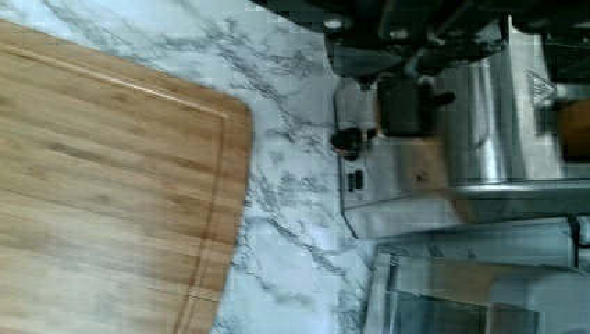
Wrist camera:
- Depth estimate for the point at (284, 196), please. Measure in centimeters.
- 38.7 centimeters
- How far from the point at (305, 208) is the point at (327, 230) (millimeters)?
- 29 millimeters
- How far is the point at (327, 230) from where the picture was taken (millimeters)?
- 394 millimeters
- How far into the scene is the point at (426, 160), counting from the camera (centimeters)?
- 26.2 centimeters
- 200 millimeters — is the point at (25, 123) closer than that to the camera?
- No
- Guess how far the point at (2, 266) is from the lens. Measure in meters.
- 0.295 meters
